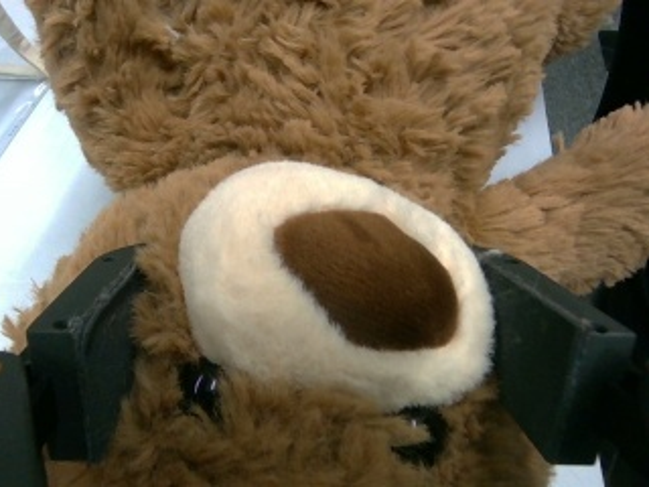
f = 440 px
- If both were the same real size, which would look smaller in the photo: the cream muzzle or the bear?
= the bear
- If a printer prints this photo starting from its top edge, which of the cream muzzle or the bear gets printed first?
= the bear
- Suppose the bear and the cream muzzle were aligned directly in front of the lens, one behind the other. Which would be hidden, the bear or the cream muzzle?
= the bear
